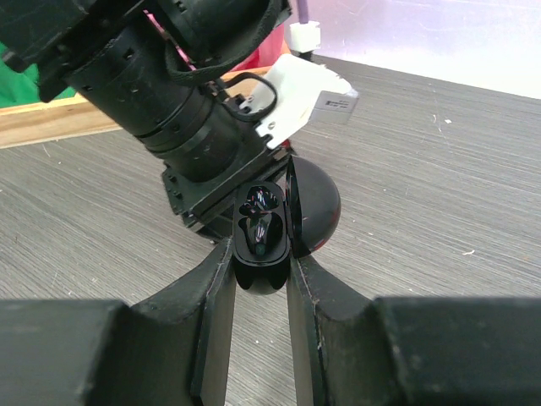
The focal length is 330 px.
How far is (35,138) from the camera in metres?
0.460

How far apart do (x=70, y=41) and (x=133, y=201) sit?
0.245 meters

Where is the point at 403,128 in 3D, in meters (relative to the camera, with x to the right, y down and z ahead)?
(0.179, -0.102, 0.430)

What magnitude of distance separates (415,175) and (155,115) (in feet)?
0.978

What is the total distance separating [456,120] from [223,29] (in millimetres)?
387

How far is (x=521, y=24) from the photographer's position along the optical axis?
43.7 centimetres

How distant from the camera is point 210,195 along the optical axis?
0.227 meters

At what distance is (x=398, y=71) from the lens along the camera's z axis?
1.729ft

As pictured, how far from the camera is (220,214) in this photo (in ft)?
0.842

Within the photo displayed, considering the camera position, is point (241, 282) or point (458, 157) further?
point (458, 157)

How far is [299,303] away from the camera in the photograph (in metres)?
0.085

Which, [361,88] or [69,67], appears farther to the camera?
[361,88]

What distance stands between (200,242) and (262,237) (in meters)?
0.230

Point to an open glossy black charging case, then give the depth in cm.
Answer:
(260, 254), 11.1 cm

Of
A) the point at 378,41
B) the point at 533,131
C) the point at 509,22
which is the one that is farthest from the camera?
the point at 378,41

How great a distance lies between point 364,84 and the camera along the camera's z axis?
1.669 feet

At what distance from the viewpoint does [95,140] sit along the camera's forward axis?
457 mm

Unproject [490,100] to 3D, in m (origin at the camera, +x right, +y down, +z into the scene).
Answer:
(0.314, -0.149, 0.458)
